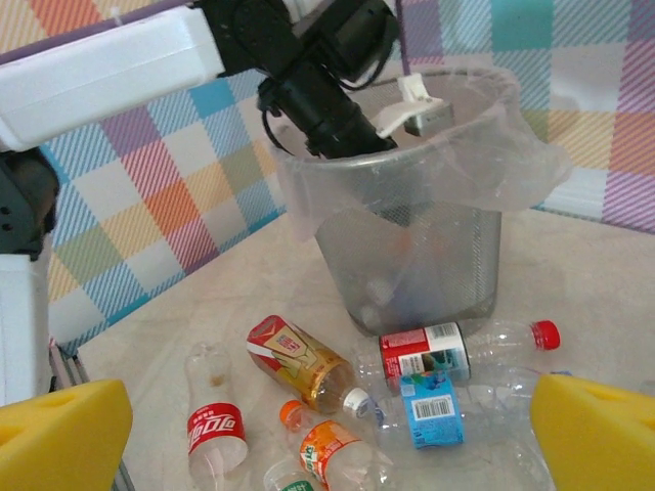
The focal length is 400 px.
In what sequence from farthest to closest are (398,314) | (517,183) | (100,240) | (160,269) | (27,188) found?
(160,269), (100,240), (398,314), (517,183), (27,188)

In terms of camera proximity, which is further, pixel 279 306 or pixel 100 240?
pixel 100 240

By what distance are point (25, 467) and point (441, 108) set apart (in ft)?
1.32

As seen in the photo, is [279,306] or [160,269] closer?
[279,306]

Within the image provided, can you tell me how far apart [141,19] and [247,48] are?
0.08m

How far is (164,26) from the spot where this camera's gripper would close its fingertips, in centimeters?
30.1

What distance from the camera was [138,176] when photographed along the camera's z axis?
750mm

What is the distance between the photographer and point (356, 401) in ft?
1.39

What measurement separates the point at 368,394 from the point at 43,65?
0.40 m

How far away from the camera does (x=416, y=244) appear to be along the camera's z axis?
1.338 ft

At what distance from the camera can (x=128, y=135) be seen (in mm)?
719

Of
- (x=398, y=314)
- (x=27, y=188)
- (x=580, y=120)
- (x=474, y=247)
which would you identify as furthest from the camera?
(x=580, y=120)

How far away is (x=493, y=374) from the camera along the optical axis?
407 millimetres

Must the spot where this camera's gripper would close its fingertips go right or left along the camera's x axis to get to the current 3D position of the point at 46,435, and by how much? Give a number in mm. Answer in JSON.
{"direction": "left", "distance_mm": 48}

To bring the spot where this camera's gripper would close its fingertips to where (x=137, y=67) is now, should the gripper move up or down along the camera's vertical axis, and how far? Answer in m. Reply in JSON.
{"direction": "up", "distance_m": 0.169}

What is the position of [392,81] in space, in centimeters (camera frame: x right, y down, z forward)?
(9.4, -22.4, 54.2)

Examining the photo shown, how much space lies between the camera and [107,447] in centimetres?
8.5

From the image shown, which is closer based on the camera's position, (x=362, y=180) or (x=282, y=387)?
(x=362, y=180)

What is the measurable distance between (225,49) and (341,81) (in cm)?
10.9

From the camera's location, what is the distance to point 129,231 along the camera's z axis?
76.7 cm

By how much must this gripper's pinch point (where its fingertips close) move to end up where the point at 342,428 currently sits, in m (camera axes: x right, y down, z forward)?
(0.018, 0.148, 0.311)

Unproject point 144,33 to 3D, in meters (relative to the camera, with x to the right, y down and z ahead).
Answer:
(-0.129, -0.155, 0.288)

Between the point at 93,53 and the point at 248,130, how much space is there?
59.9 centimetres

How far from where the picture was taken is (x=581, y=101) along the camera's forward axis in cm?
56.3

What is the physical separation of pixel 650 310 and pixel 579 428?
51.5cm

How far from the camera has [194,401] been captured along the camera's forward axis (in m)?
0.52

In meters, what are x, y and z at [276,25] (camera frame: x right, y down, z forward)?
(-0.035, -0.171, 0.307)
